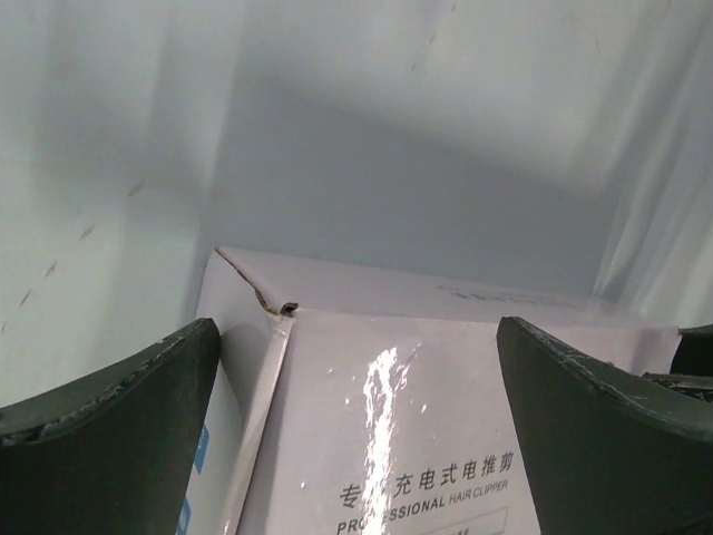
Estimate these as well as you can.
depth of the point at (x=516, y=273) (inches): 10.8
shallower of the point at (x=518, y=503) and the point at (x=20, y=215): point at (x=20, y=215)
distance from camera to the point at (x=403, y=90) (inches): 7.6
